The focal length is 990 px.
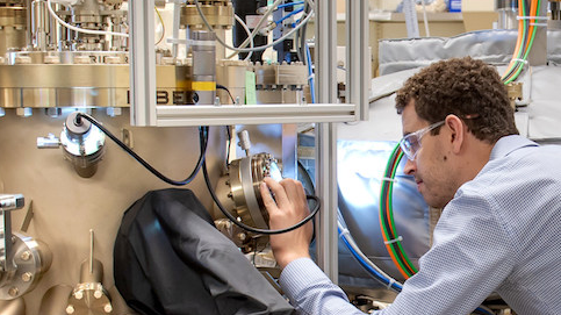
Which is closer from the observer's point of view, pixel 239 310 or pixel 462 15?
pixel 239 310

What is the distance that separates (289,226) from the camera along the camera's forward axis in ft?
5.81

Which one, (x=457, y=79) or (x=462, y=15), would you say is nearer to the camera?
(x=457, y=79)

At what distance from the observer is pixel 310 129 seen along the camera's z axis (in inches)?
84.6

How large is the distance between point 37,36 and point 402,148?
78cm

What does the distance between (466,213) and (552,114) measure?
0.67 metres

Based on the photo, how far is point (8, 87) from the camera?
1608mm

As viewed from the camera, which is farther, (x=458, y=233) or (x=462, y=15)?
(x=462, y=15)

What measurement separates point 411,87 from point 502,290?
42 centimetres

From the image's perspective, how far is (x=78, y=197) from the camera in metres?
1.69

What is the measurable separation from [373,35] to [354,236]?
298 cm

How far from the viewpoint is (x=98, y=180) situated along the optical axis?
1.69m

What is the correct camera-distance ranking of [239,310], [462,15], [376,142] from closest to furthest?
[239,310] < [376,142] < [462,15]

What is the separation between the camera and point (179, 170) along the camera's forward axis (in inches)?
69.6

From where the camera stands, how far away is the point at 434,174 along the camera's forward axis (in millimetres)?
1878

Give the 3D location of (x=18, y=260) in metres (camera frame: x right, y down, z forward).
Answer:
(-0.44, 0.17, 1.64)

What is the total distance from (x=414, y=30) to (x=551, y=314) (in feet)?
4.13

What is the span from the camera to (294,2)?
2.37m

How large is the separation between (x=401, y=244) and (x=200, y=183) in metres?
0.54

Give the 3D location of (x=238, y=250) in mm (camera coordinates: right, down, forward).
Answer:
(-69, 152, 1617)

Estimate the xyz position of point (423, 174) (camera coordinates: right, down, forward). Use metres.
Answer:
(0.27, 0.03, 1.89)

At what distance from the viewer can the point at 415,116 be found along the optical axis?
1.89 meters

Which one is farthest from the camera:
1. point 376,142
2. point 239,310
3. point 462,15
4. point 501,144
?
point 462,15
